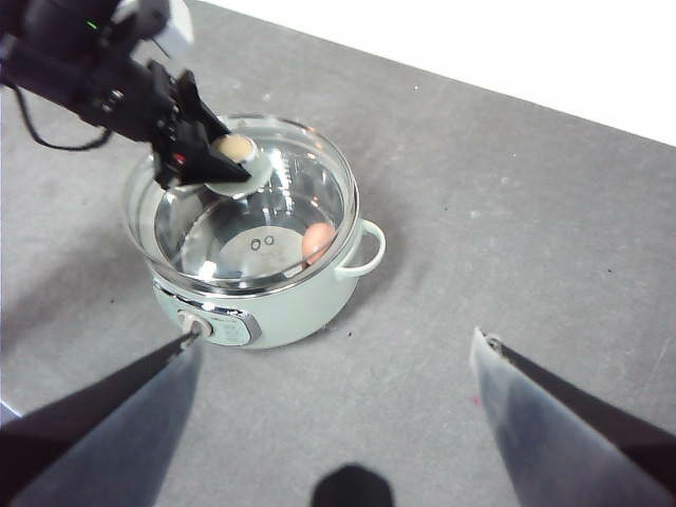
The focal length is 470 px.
Along the gripper's pointing direction, how far is the fingertip plane from the small brown egg located at (320,232) in mm? A rough figure will do. Answer: 415
Relative to where the hand is now, is the small brown egg located at (320,232) left or right? Answer: left
